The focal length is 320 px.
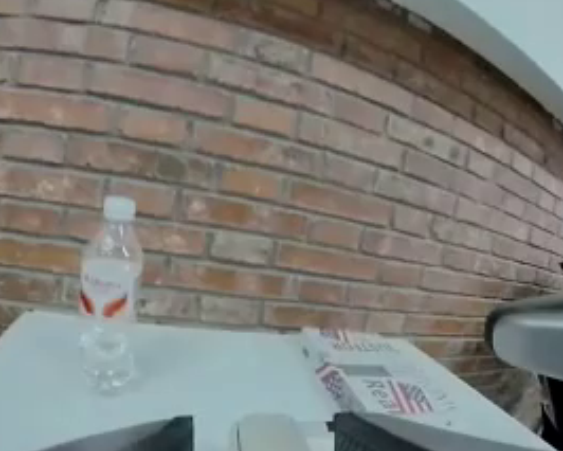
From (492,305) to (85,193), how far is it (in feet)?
3.457

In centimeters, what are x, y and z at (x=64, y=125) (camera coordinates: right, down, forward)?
(-34.1, -16.7, 44.2)

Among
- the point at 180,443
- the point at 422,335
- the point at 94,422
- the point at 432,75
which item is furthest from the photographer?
the point at 422,335

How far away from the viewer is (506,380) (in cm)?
95.7

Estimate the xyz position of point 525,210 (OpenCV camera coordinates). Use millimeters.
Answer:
(725, -59, 838)

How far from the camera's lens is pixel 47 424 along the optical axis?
0.241 meters

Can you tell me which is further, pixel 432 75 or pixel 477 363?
pixel 477 363

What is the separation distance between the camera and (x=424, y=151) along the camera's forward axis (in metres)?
0.674

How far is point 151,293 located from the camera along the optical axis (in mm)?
522

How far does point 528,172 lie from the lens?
2.672 feet

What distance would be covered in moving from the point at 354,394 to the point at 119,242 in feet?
1.150

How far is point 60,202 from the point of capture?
454mm

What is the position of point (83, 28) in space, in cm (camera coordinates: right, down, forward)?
(-31.1, -32.8, 42.8)

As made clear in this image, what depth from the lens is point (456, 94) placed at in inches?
26.83

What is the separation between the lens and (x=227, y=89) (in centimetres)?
52.1

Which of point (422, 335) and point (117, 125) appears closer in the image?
point (117, 125)

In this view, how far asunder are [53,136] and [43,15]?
20.9 cm

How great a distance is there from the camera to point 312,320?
0.639 meters

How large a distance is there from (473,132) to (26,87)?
0.915m

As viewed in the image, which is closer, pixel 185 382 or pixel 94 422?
pixel 94 422

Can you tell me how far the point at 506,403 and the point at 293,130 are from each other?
4.201 ft

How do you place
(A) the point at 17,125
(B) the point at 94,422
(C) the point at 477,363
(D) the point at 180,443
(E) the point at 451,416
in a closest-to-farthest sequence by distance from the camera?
1. (D) the point at 180,443
2. (B) the point at 94,422
3. (E) the point at 451,416
4. (A) the point at 17,125
5. (C) the point at 477,363

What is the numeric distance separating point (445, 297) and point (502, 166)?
38.2cm
